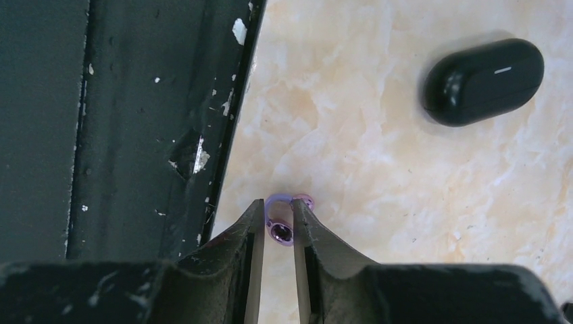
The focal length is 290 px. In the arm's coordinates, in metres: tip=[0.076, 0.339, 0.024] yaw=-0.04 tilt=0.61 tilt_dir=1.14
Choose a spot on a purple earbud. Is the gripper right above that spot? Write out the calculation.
Purple earbud: at (279, 229)
Where the gripper would land: (272, 193)
Offset right in the picture ≈ 0.002 m
Offset up in the picture ≈ -0.017 m
Picture right, in the arm's axes = (cos(yaw), sin(yaw)) = (cos(-0.04), sin(-0.04)) = (0.999, -0.040)
Picture up, in the arm's axes = (-sin(yaw), cos(yaw)) = (0.040, 0.999)
Move = offset right · picture right + offset up · picture up = 0.002 · (0.999, -0.040) + (-0.017) · (0.040, 0.999) = (0.001, -0.017) m
New position = tip + move = (0.076, 0.339) + (0.001, -0.017) = (0.077, 0.322) m
Length of the move = √(0.001² + (-0.017)²) = 0.017 m
Lined up (within 0.02 m)? 0.017 < 0.02, so yes
